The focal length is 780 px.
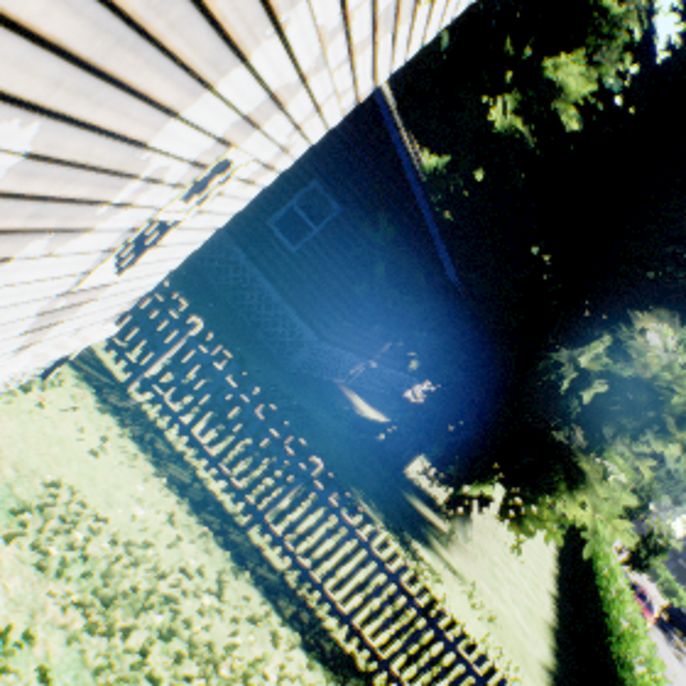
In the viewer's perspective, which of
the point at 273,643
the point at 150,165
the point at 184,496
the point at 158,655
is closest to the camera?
the point at 150,165

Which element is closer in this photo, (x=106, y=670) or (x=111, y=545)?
(x=106, y=670)

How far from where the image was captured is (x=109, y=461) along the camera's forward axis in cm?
932

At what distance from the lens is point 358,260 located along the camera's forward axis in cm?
1938

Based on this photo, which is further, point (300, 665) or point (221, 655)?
point (300, 665)

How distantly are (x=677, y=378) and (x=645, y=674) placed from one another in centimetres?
678

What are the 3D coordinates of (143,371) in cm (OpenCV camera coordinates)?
(-250, 41, 1125)

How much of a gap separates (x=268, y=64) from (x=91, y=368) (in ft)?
22.3

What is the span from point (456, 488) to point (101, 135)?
13.2 m

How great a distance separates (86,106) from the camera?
140 inches

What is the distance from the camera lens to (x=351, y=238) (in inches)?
767

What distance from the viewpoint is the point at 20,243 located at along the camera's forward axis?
4528 mm

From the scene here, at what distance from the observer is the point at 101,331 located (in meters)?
9.01

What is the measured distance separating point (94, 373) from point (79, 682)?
517cm

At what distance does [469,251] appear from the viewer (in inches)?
775

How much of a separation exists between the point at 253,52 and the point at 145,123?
74cm

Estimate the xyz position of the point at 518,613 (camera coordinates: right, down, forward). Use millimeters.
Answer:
(4484, 6930, 19185)

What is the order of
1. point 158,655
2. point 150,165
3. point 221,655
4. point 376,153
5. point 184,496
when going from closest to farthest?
point 150,165 < point 158,655 < point 221,655 < point 184,496 < point 376,153

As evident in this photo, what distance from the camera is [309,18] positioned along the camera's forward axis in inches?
188

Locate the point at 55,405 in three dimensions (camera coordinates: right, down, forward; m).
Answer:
(-2.98, 0.72, 9.42)

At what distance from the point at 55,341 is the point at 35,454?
4.13 feet

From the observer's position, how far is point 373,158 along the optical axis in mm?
19574

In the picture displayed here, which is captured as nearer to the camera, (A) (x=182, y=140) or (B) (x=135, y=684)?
(A) (x=182, y=140)
